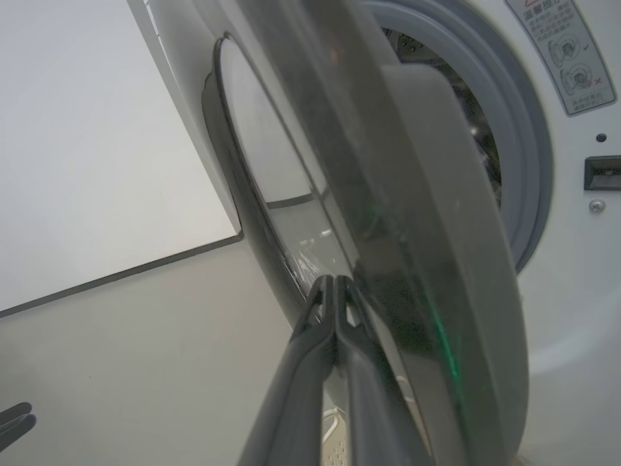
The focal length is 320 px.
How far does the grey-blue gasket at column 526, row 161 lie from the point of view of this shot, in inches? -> 7.7 inches
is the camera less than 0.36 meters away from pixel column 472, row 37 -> yes
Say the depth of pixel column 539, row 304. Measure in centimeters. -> 23.3 centimeters
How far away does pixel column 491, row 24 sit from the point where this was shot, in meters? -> 0.173 meters
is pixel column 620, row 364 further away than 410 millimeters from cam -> no
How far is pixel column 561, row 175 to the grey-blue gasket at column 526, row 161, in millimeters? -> 21 millimeters
